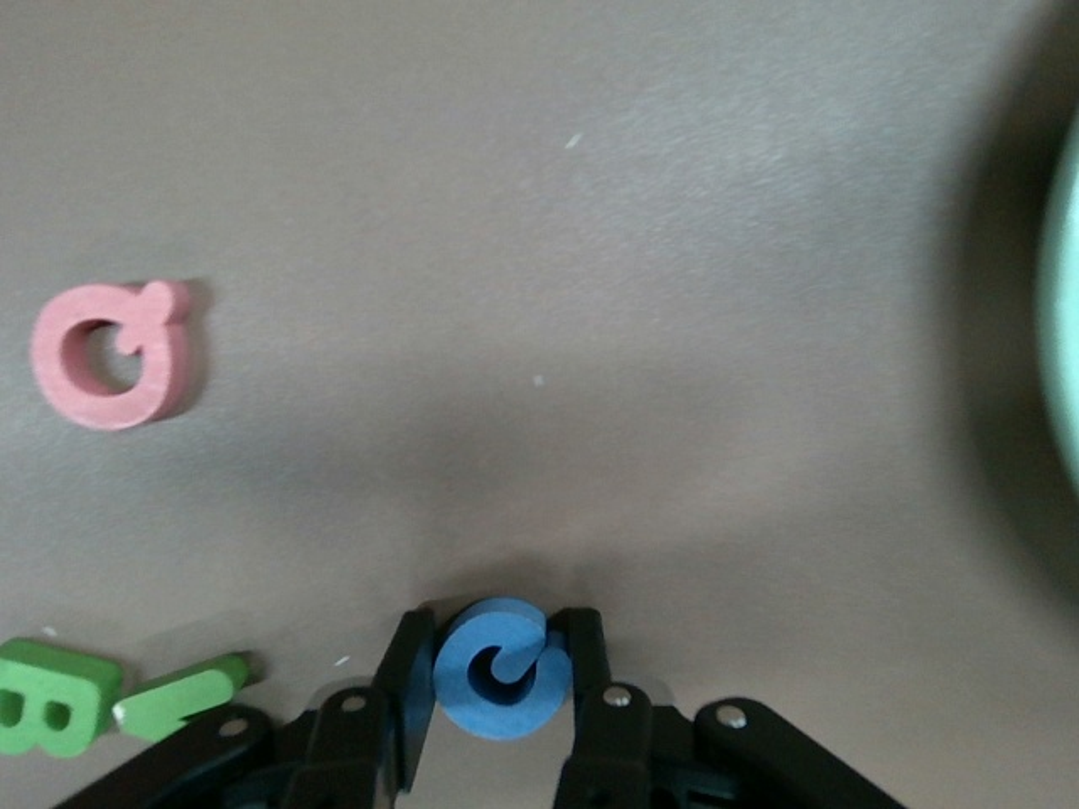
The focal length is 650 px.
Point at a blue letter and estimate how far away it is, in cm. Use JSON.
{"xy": [496, 671], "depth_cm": 14.9}
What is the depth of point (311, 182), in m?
0.144
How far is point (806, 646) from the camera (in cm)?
15.5
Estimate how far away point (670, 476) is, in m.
0.151
